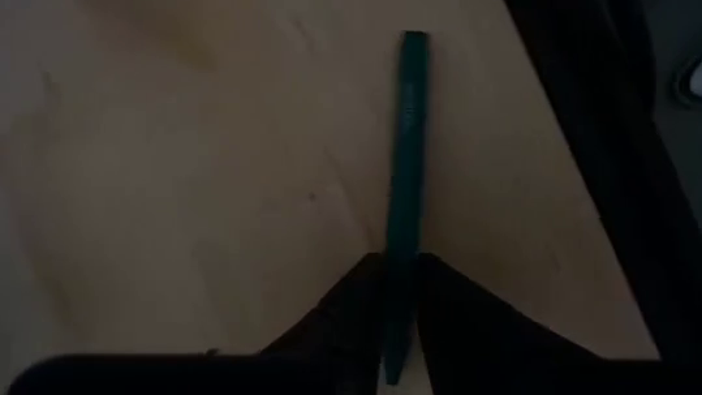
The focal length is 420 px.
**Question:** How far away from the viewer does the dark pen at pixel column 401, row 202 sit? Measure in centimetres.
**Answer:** ~9.9 centimetres

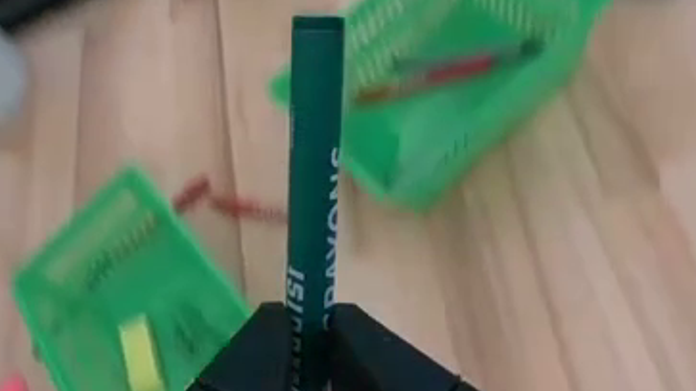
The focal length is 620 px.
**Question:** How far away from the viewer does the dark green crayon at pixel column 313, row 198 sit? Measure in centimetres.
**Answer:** ~9.5 centimetres

